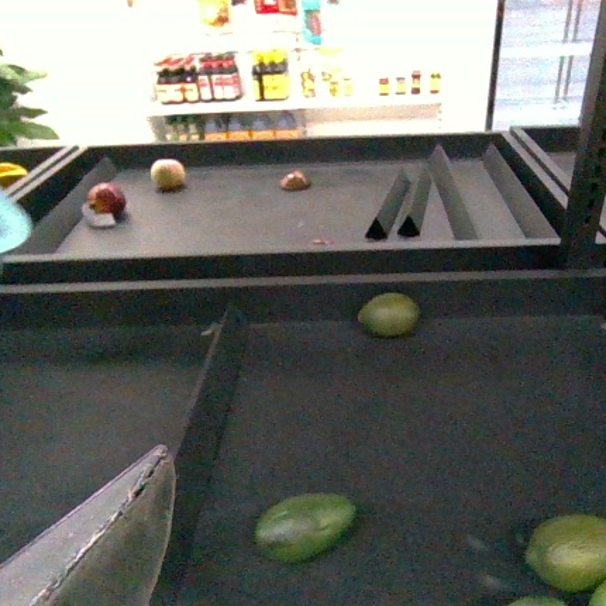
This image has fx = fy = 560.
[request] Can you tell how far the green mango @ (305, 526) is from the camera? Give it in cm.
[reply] 52.9
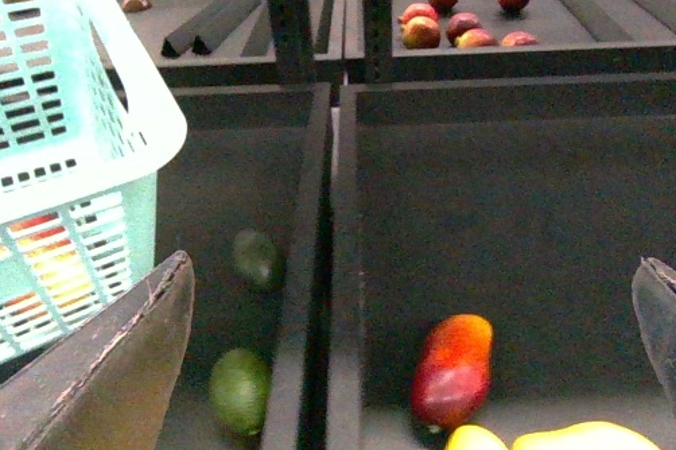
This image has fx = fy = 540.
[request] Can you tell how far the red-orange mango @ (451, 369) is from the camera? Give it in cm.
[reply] 48.3
